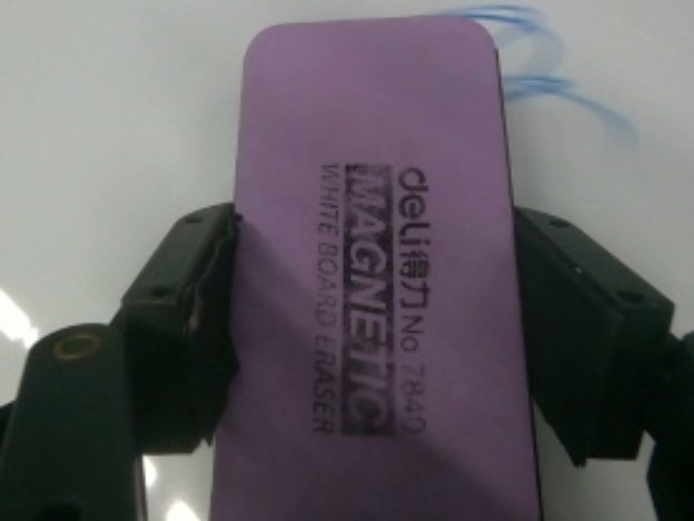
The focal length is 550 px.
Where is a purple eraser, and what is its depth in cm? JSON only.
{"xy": [377, 429], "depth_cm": 7.8}
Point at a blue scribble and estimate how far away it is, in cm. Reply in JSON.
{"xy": [532, 83], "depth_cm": 13.4}
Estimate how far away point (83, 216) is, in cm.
13.6
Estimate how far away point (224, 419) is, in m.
0.081
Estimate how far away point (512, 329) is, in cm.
8.0
